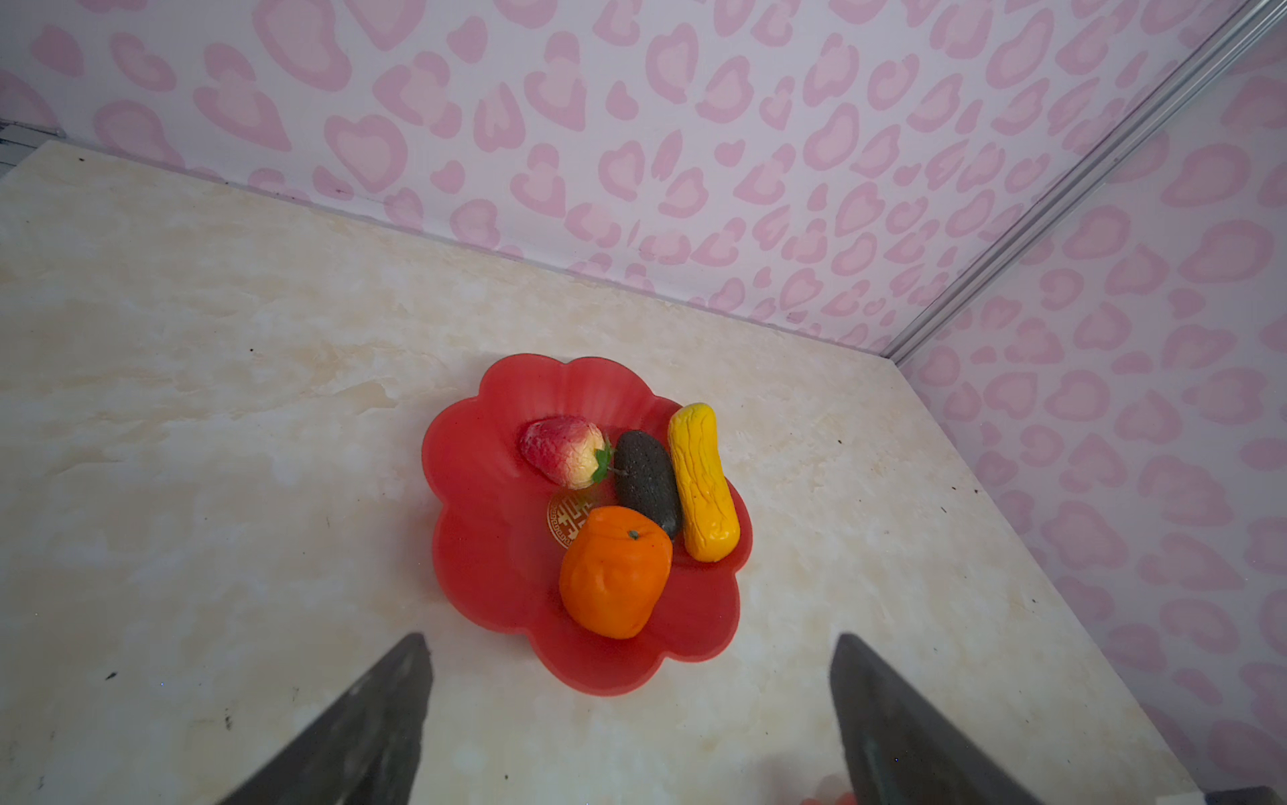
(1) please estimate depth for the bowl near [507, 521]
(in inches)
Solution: 13.2 inches
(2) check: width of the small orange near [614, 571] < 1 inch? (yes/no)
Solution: no
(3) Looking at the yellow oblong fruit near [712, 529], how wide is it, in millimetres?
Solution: 39 millimetres
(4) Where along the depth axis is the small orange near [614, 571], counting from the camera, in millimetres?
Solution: 275 millimetres
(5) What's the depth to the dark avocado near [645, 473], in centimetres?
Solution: 36.2 centimetres
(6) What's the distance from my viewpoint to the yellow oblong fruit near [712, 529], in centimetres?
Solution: 34.0 centimetres
